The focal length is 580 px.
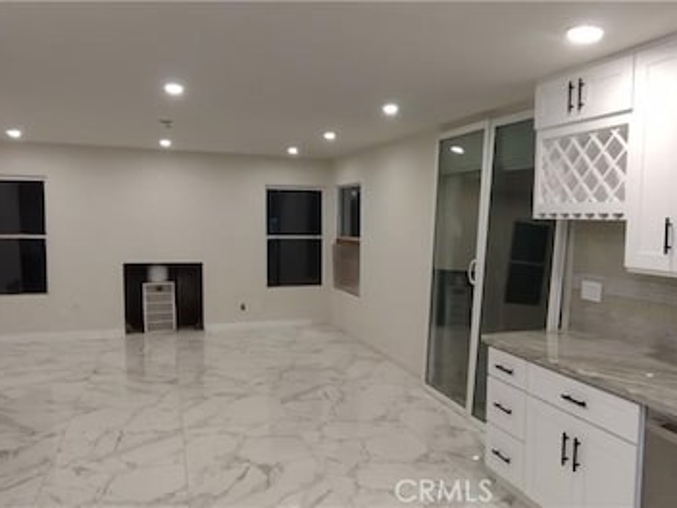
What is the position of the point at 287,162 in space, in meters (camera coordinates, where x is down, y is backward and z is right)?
(-1.19, -7.69, -0.64)

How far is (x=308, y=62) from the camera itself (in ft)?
9.84

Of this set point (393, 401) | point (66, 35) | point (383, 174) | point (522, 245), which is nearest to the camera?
point (66, 35)

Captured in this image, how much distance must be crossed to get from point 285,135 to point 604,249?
3382 millimetres

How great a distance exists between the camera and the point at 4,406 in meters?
4.73

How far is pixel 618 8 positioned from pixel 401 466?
271cm

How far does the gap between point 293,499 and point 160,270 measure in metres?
4.93

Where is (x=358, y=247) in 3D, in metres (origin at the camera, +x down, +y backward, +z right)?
(-0.09, -7.38, 0.27)

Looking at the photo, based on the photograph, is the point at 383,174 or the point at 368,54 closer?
the point at 368,54

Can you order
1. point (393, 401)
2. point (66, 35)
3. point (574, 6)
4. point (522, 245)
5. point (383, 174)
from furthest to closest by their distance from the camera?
point (383, 174), point (393, 401), point (522, 245), point (66, 35), point (574, 6)

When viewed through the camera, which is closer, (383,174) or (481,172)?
(481,172)

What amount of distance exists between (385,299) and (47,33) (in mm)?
4171

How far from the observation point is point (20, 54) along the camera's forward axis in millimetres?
3050

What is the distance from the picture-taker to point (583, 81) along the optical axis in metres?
2.79

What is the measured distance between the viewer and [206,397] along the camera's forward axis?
4.90m

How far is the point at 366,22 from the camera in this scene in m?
2.36

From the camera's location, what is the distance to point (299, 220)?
26.1 feet

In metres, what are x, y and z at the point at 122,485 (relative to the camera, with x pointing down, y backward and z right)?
(1.28, -3.35, -1.19)

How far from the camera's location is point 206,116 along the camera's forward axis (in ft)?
15.3

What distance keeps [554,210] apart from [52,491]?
122 inches

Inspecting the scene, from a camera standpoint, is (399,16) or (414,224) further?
(414,224)

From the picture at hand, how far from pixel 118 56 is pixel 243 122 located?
1.92 m

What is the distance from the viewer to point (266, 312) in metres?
7.83
